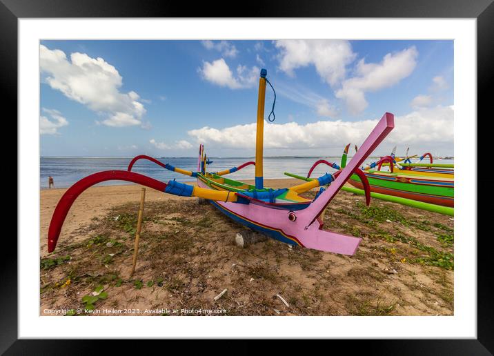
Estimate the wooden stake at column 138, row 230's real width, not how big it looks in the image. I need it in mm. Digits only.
44
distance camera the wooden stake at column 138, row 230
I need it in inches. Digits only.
73.1
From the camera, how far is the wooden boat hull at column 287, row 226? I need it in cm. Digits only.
176.0
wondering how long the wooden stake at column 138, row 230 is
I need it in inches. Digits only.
37.2
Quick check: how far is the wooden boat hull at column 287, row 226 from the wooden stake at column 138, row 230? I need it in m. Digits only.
1.564
